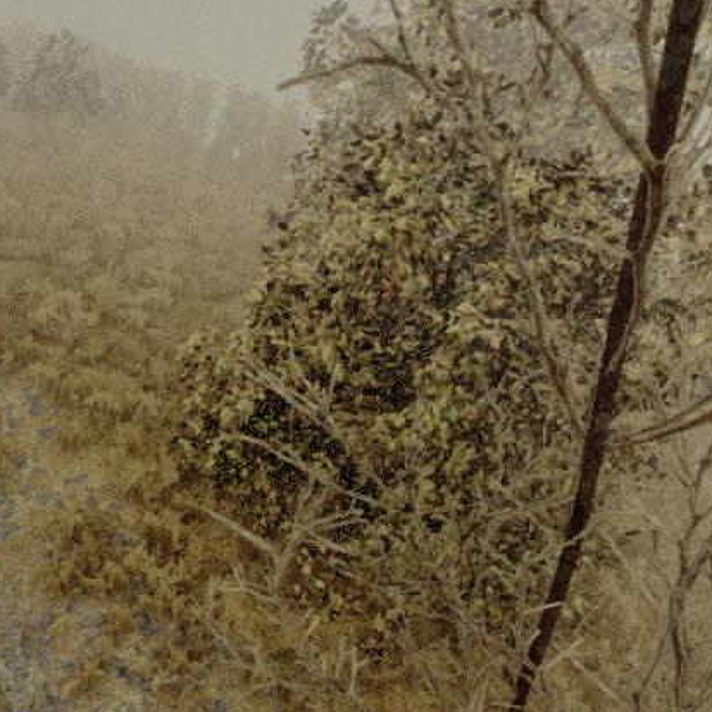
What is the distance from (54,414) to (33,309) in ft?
9.01

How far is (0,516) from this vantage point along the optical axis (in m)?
5.92

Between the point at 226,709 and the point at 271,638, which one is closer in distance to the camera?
the point at 226,709

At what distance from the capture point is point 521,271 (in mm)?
2140

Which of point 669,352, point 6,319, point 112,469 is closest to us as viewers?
point 669,352

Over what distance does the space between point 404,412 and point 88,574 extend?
3984 mm

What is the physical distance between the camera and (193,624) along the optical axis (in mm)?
5420

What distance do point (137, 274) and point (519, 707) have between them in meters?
9.49

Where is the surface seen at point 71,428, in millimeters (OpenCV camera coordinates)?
(-3820, 968, 6955)

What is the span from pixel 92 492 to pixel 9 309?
15.7 feet

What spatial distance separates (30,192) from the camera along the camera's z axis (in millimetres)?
12258

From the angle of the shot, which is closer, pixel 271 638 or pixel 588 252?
pixel 588 252

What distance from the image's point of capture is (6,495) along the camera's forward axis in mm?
6147

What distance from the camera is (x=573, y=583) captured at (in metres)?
7.51

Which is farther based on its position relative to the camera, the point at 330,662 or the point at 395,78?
the point at 395,78

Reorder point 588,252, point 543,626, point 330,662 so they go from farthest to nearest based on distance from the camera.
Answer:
point 330,662
point 588,252
point 543,626

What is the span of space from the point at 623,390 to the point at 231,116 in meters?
18.2

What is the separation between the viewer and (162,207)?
13.6 meters

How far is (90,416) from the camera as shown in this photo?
25.2ft

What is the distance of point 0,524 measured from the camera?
5841mm

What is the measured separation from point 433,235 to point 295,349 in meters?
1.45

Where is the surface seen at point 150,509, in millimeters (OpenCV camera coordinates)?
(-2527, 1875, 6503)
